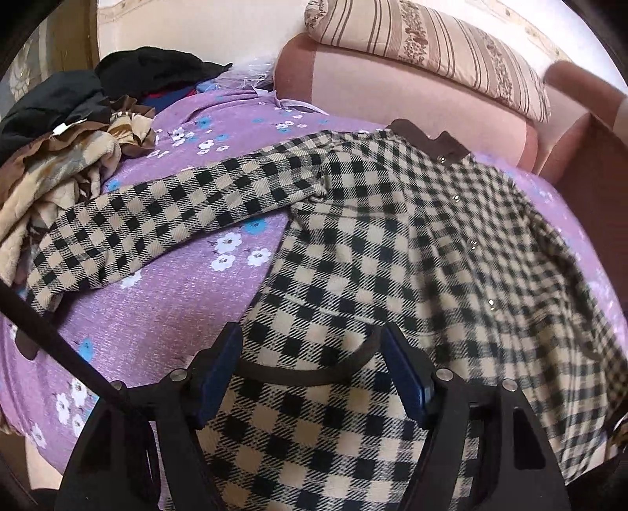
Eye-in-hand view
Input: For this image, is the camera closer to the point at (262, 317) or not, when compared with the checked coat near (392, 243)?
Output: Yes
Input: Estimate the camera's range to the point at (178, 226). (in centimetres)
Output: 18.3 centimetres
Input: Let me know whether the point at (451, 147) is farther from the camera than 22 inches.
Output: No
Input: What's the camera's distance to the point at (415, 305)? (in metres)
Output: 0.181 metres
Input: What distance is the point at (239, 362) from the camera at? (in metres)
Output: 0.135 metres
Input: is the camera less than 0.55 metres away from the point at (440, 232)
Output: Yes
